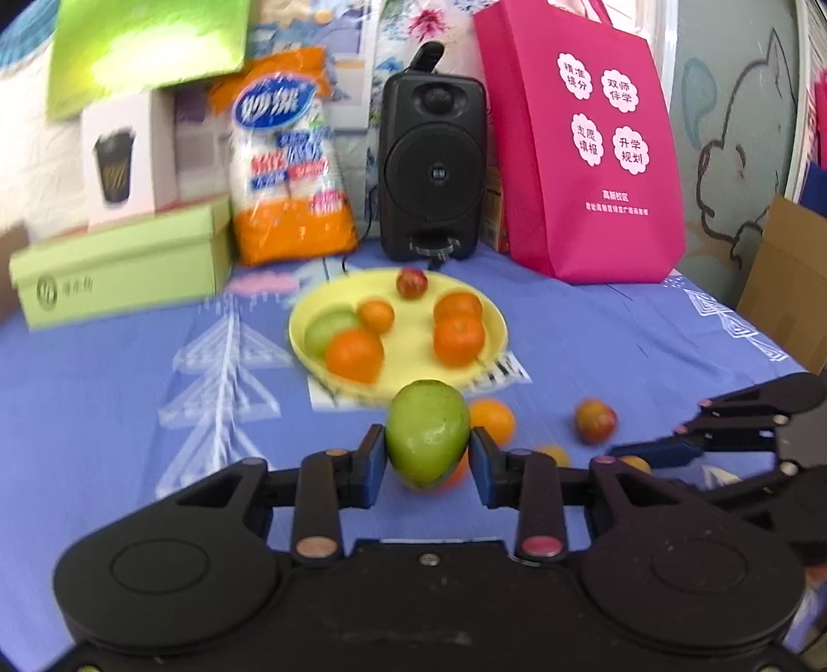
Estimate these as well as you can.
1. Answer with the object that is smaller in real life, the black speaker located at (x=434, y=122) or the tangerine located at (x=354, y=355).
The tangerine.
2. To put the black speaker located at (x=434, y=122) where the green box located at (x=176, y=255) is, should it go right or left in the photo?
Left.
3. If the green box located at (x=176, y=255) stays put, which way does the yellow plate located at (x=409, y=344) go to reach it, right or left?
Left.
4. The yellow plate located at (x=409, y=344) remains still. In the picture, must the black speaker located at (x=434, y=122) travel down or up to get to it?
Down.
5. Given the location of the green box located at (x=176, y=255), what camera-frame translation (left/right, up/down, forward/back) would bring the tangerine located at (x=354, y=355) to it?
0.200m to the left, 0.095m up and 0.060m forward.
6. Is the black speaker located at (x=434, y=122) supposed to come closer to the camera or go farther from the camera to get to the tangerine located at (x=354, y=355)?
Closer.
